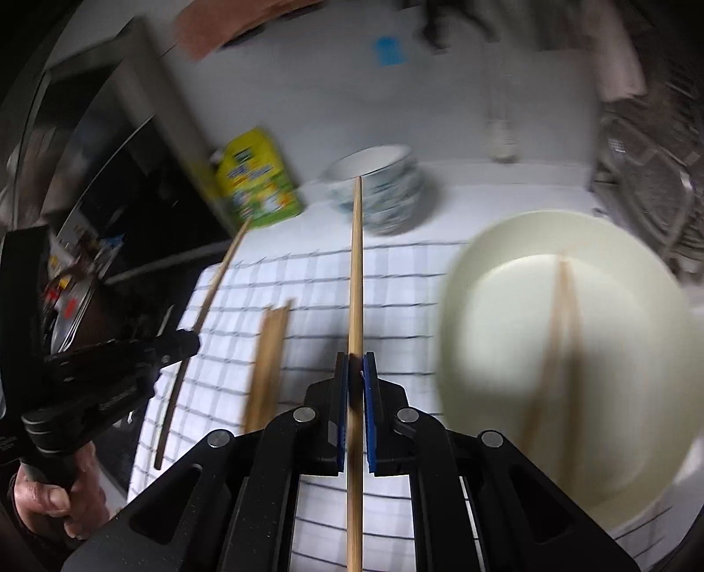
Relative to the camera, the spot at 204,241 sits at a depth of 48.1 centimetres.
Relative to the camera, the spot at 352,362 sits at a depth of 11.9 centimetres.
From where the picture was taken, the spot at 284,227 is about 45.4 centimetres away.
